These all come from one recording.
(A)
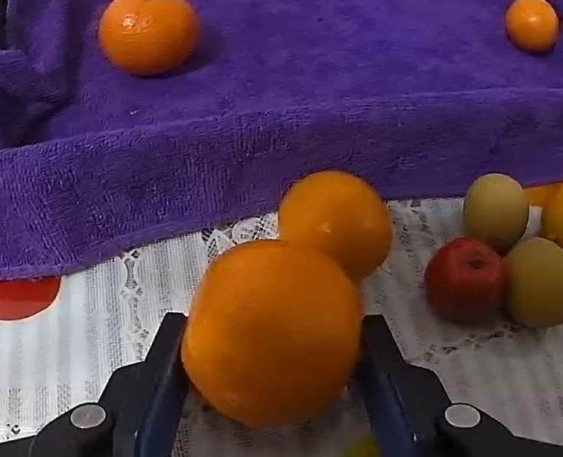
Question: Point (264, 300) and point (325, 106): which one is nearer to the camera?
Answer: point (264, 300)

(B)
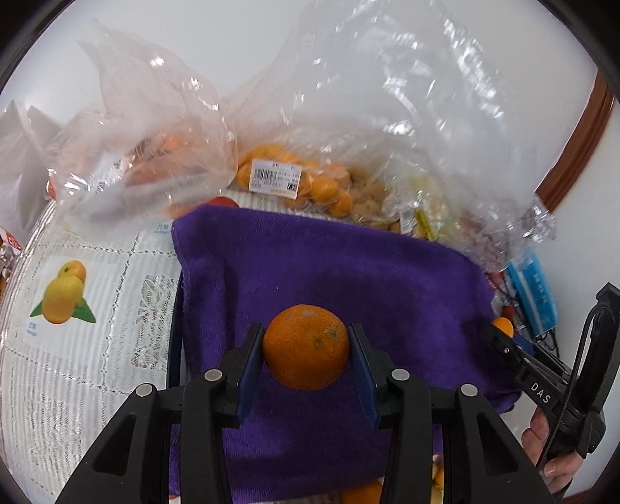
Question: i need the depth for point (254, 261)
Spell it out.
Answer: eight inches

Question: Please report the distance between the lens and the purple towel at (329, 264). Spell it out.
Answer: nine inches

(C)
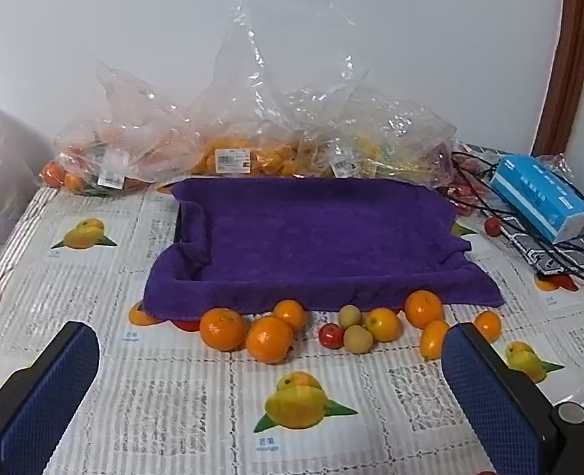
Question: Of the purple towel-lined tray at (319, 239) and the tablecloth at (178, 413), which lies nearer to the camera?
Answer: the tablecloth

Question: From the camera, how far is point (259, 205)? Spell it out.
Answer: twenty-two inches

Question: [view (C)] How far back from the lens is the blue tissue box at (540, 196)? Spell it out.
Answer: twenty-one inches

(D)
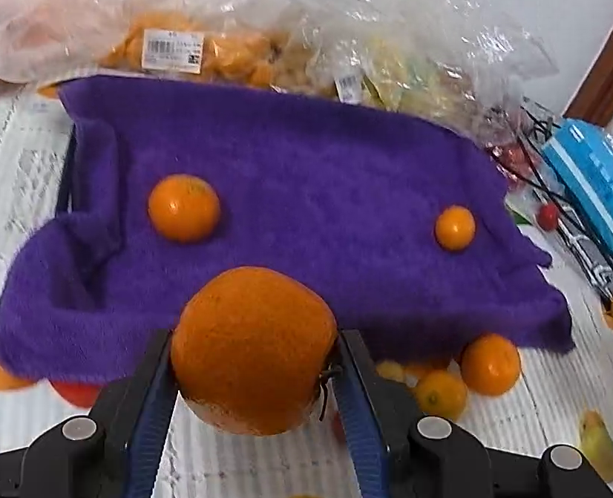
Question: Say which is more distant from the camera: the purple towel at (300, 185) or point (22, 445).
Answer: the purple towel at (300, 185)

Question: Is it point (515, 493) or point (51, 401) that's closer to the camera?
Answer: point (515, 493)

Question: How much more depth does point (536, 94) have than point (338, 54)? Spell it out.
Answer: ten inches

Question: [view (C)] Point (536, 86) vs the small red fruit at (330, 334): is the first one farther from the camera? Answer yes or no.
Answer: yes

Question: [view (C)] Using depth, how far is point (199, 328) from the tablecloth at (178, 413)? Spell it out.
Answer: four inches

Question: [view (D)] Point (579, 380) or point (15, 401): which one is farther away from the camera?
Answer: point (579, 380)

